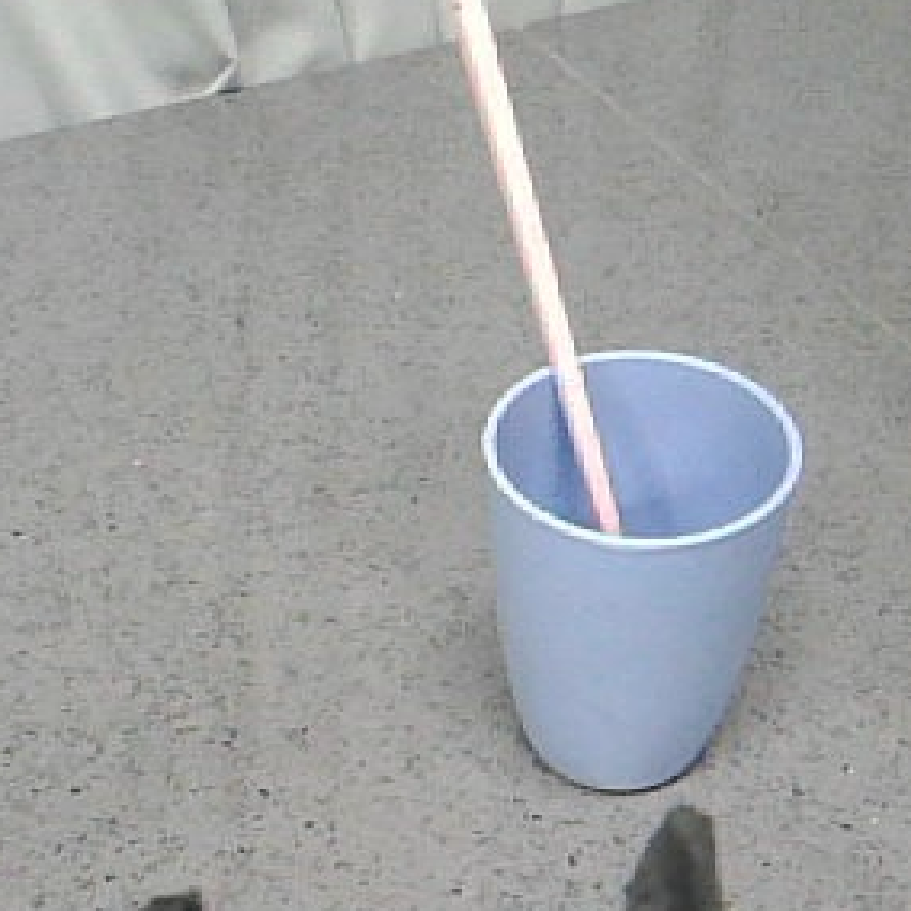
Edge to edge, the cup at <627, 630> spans 6.8 centimeters.
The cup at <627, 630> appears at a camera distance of 38.2 centimeters.
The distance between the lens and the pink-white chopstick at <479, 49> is 35.1 centimeters.
